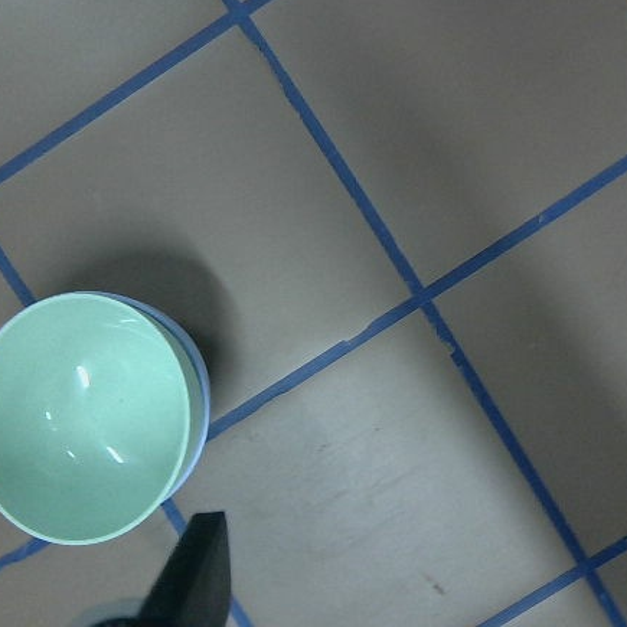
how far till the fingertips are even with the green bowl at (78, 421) 12.0 inches forward.
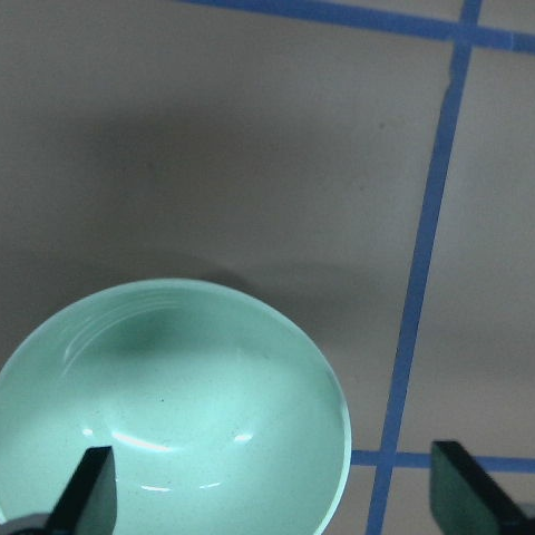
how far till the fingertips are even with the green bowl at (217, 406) 3.9 inches forward.
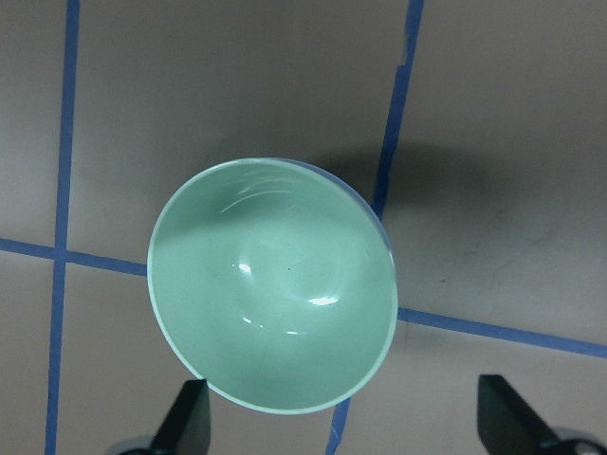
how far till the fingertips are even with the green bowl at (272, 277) 6.4 inches forward.
